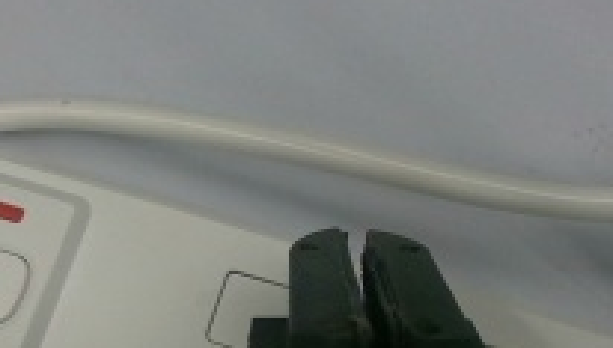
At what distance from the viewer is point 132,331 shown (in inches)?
4.52

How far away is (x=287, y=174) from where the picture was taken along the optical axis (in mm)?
152

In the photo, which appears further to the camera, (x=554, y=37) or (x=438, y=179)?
(x=554, y=37)

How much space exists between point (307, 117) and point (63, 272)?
0.068 metres

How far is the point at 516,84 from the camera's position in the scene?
161mm

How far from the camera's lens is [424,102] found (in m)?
0.159

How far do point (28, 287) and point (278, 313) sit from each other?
46mm

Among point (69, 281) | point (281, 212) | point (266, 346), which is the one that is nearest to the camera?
point (266, 346)

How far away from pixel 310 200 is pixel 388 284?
0.234 ft

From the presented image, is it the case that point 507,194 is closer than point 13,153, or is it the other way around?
point 507,194

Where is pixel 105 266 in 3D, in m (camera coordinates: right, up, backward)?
(-0.037, -0.017, -0.119)

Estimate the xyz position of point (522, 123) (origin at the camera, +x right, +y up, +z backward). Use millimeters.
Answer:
(51, 12, -157)

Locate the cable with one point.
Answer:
(263, 141)

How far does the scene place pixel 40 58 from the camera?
16.2 centimetres

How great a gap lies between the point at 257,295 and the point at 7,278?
1.80 inches

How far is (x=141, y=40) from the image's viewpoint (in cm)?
16.4

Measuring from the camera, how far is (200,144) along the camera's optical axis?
0.465 feet

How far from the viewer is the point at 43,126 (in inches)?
5.85
